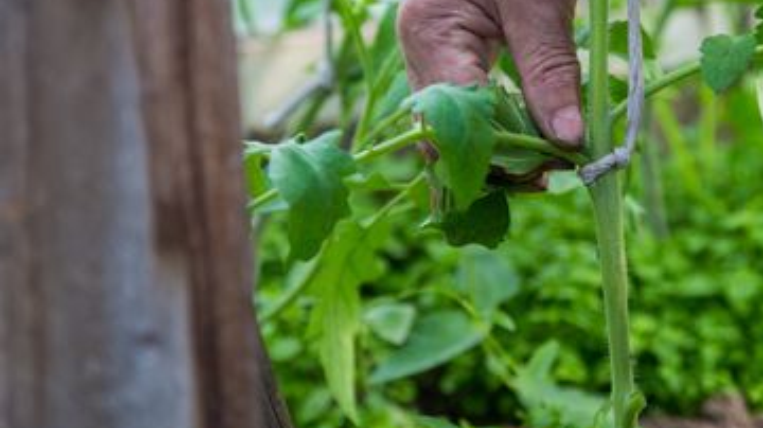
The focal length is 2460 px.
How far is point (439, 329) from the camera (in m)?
1.75
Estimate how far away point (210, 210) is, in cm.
96.4
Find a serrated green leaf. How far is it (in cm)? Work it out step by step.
Pixel: (342, 306)
Edges: (348, 418), (350, 221)
Apparent size = √((350 − 348)² + (418 − 221)²) = 197 px
Physical size ≈ 12.0 cm
Depth = focal length × physical size / apparent size = 2460 × 12.0 / 197 = 149.8 cm
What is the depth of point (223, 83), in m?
0.97
